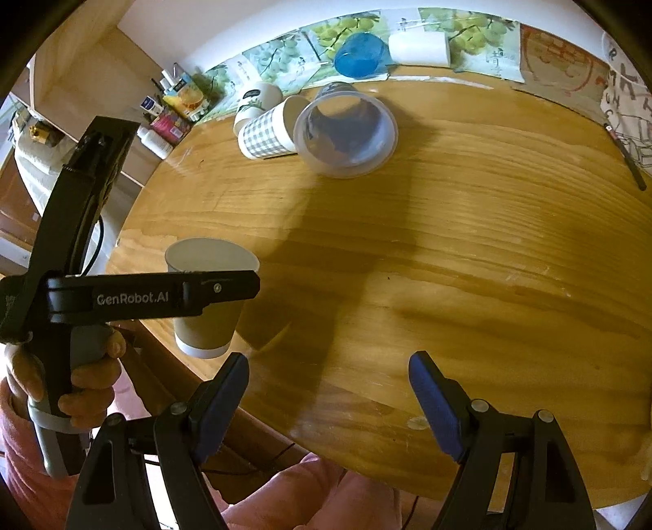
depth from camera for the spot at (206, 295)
12.4 cm
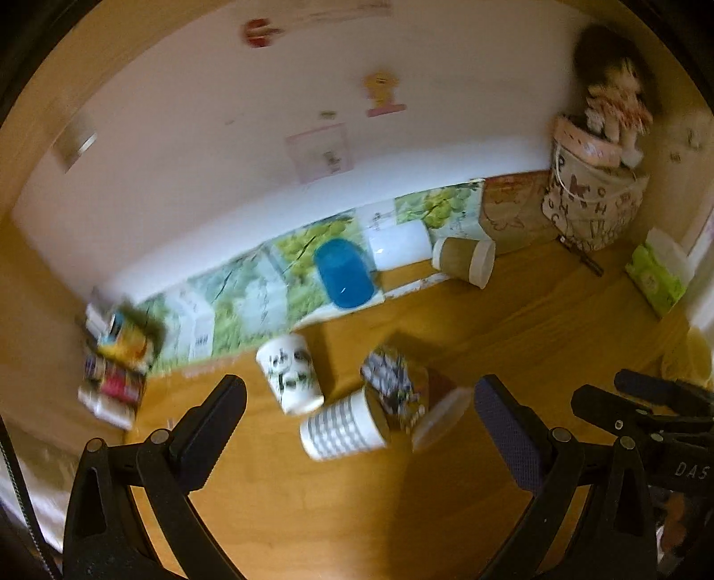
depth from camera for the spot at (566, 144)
30.0 cm
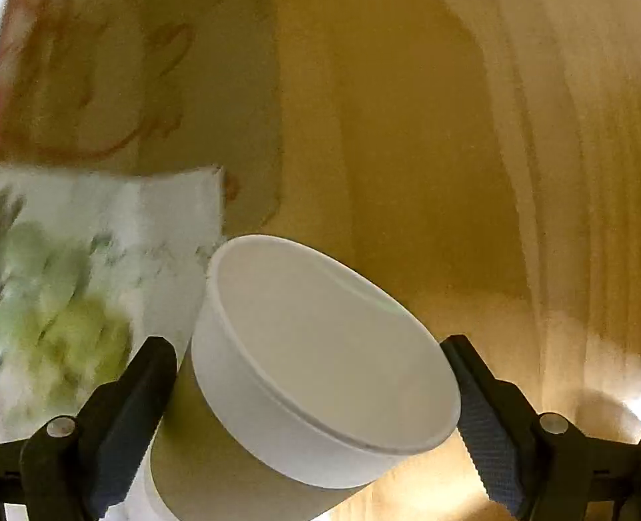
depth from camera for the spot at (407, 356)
9.7 cm
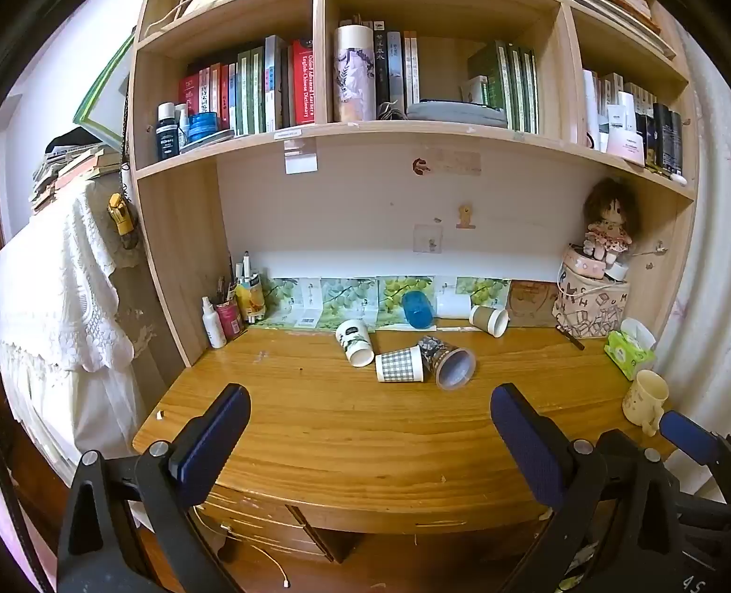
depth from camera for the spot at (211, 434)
7.8 cm
